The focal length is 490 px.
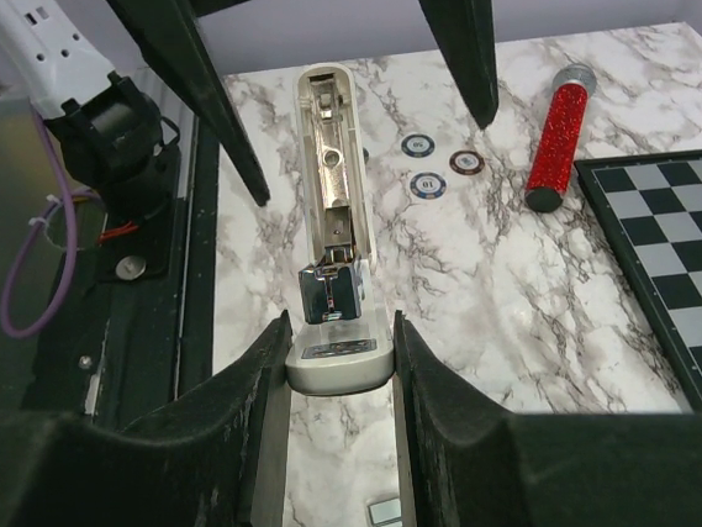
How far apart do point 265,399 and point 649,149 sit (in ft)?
1.998

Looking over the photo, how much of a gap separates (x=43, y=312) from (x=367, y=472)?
33.9cm

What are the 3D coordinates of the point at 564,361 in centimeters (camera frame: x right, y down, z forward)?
(18.3, 8.3, 40.7)

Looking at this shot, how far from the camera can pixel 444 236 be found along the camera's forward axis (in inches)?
19.52

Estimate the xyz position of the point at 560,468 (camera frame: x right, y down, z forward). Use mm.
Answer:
(14, 14, 32)

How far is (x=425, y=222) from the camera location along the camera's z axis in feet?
1.670

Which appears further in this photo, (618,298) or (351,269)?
(618,298)

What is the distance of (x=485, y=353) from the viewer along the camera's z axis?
0.416 meters

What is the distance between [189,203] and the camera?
552 mm

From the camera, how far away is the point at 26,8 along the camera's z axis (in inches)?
14.63

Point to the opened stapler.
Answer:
(328,179)

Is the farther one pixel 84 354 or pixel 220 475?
pixel 84 354

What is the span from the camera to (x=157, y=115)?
46.1cm

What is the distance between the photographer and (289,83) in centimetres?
67.7

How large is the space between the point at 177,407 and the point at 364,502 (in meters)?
0.308

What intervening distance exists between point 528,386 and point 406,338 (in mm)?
315

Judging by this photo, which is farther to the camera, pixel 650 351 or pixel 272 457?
pixel 650 351

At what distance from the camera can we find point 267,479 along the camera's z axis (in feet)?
0.329
